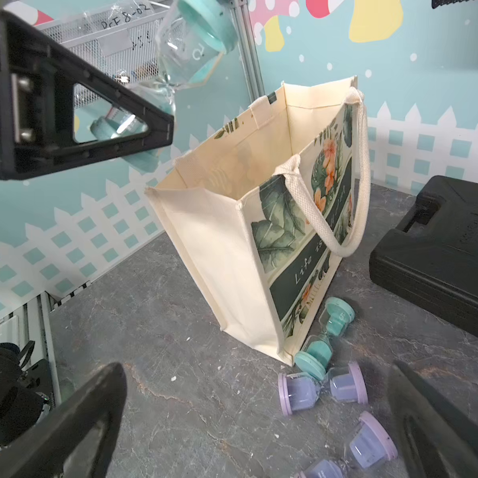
**How far is the canvas bag @ (253,198) from the tool's pointing line, up or down, in the wrist camera image in centimetres? Digits only. Count down as positive.**
-0.7

**How far is the canvas bag @ (253,198) from me, looking through this camera in centimetres? Digits only.**
23.7

**left/right distance from the fingertips to the canvas bag @ (253,198)
Report lengths in centimetres. Digits only. Positive means right.**
-0.5

